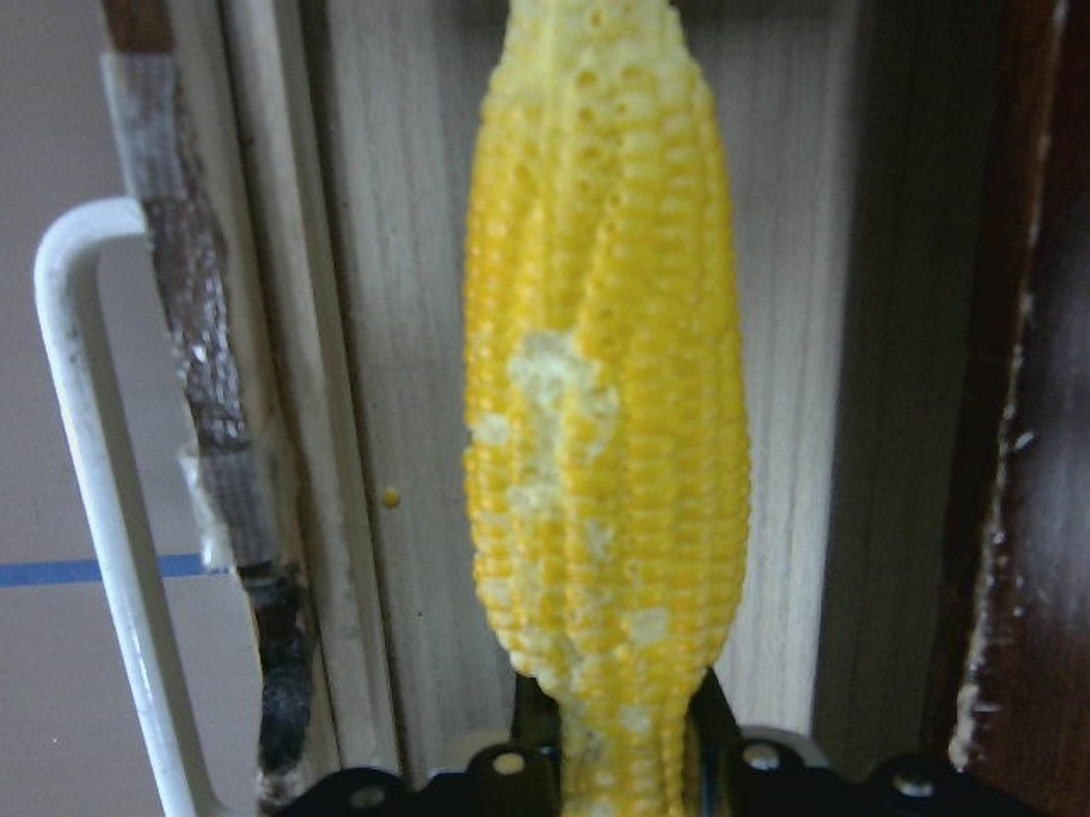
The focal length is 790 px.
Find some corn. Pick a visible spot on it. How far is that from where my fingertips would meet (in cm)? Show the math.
Where the fingertips would meet: pixel (610, 694), depth ≈ 16.0 cm
Corn: pixel (607, 458), depth ≈ 11.1 cm
Ahead = object depth - fingertip depth = 11.1 - 16.0 = -4.9 cm
Right of the fingertips ≈ -0.4 cm
Down from the fingertips ≈ -5.1 cm
Distance = √(ahead² + right² + down²) = √((-4.9)² + (-0.4)² + (-5.1)²) = 7.1 cm
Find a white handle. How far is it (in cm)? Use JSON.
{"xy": [65, 264], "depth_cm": 15.2}
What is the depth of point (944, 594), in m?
0.152
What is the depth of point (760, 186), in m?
0.202
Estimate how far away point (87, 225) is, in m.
0.151
